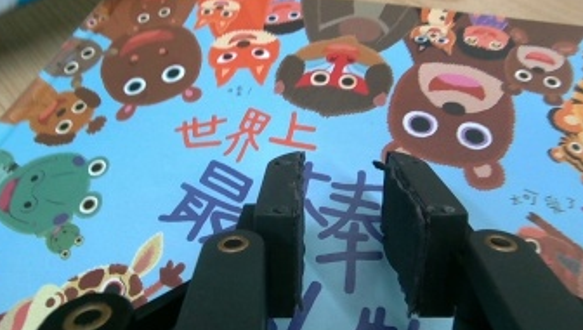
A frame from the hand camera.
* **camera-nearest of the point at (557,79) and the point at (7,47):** the point at (557,79)
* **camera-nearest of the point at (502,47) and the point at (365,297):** the point at (365,297)
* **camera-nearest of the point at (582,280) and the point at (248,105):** the point at (582,280)
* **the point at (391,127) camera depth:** 13.0 cm
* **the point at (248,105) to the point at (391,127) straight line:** 5.3 cm
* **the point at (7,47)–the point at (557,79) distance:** 26.5 cm
